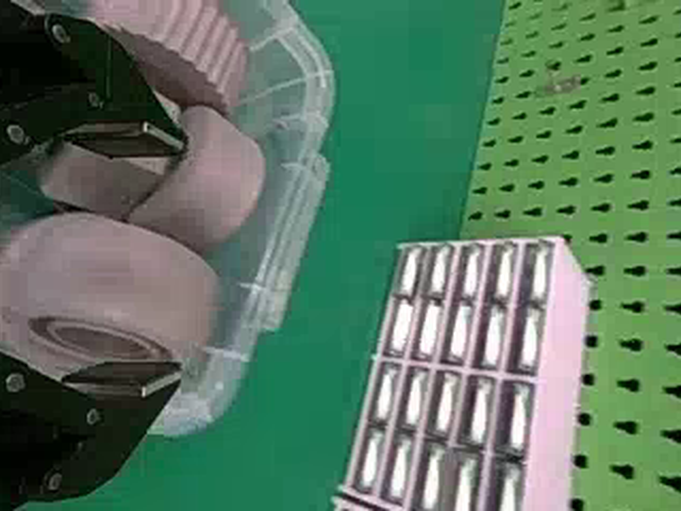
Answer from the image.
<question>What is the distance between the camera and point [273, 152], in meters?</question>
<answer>0.353 m.</answer>
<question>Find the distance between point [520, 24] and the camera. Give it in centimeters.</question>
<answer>89.8 cm.</answer>
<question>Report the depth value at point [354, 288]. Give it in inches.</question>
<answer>22.8 in.</answer>
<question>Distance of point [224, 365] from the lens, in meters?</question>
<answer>0.282 m.</answer>
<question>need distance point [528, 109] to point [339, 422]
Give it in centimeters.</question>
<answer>62.1 cm.</answer>
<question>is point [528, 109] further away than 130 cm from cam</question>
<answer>No.</answer>
